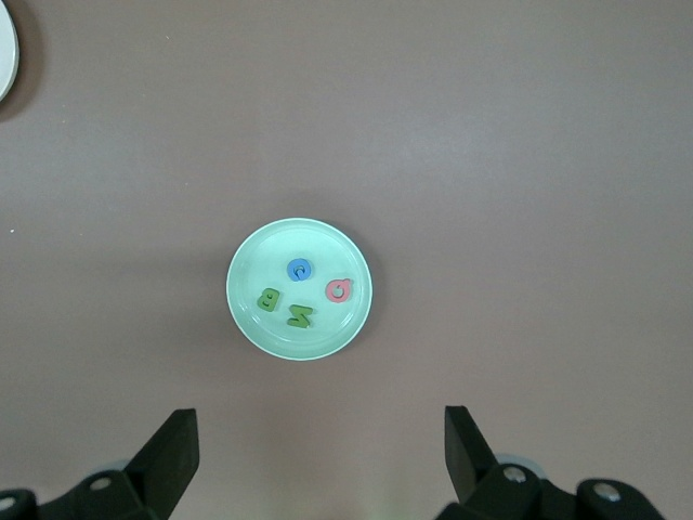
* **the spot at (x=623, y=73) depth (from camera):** 538 millimetres
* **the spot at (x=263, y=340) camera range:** 590 millimetres
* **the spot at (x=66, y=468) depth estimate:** 655 millimetres
